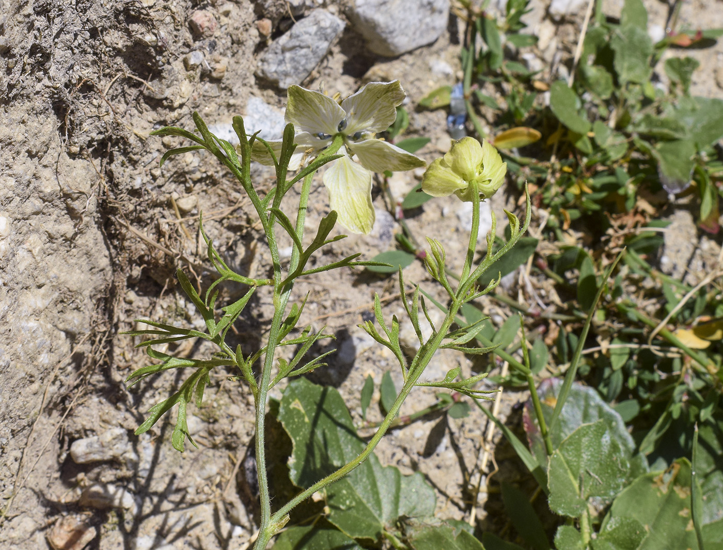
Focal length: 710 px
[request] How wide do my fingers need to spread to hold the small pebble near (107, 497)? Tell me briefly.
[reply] Something like 0.007 meters.
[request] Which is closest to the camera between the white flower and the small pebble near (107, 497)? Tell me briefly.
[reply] The closer one is the white flower.
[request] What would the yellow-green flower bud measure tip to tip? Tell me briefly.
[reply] 0.021 meters.
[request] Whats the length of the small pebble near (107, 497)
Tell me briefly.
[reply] 0.015 meters or so.
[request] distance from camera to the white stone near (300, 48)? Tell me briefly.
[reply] I'd estimate 0.218 meters.
